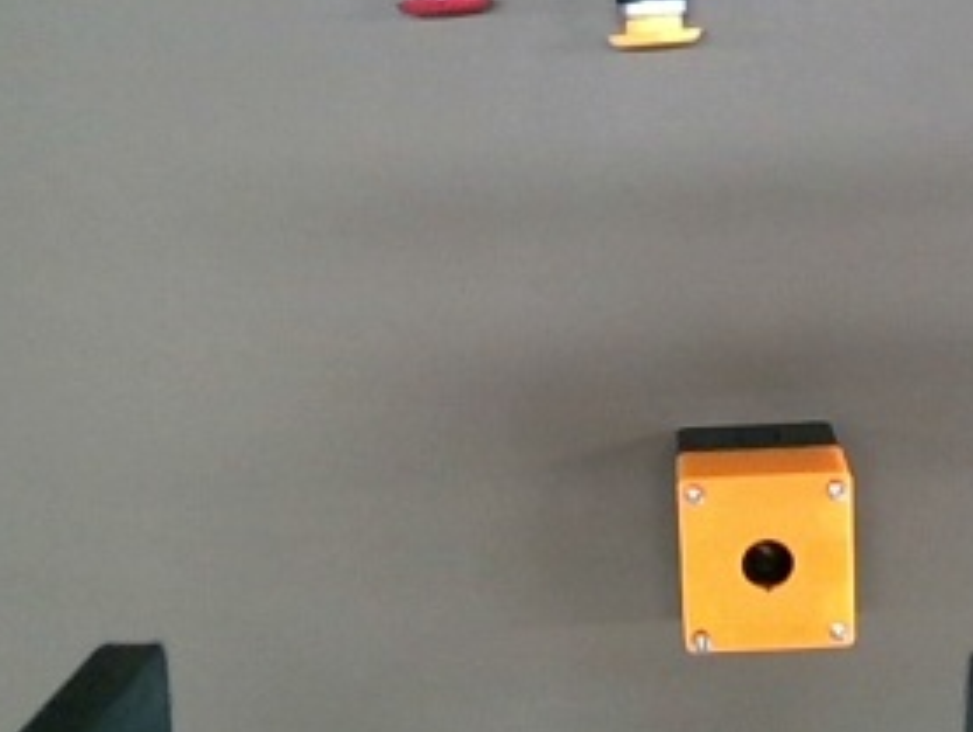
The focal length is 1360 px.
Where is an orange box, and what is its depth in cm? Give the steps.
Pixel: (768, 495)
Endpoints: (761, 425), (771, 649)
Apparent size = √((771 - 761)² + (649 - 425)²) = 224 px
Real size ≈ 9.5 cm
Depth = focal length × real size / apparent size = 1360 × 9.5 / 224 = 57.7 cm
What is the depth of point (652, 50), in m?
0.586
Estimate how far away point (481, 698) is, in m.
0.643
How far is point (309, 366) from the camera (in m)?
0.612
